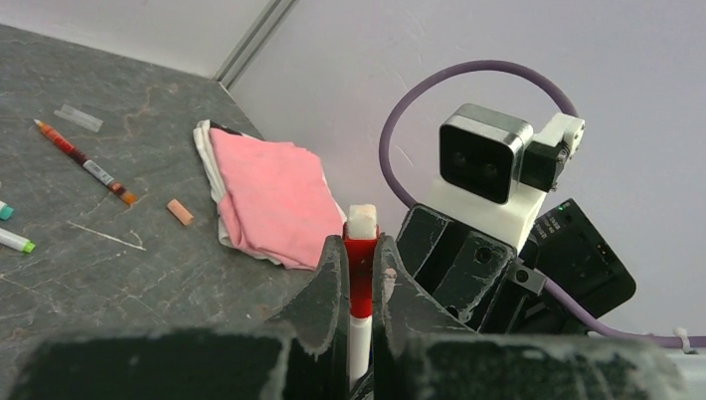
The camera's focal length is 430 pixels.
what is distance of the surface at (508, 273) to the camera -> 20.5 cm
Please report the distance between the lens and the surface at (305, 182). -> 66.7 cm
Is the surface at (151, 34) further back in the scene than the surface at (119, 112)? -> Yes
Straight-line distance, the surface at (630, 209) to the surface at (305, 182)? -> 46.2 cm
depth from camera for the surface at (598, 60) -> 56.8 cm
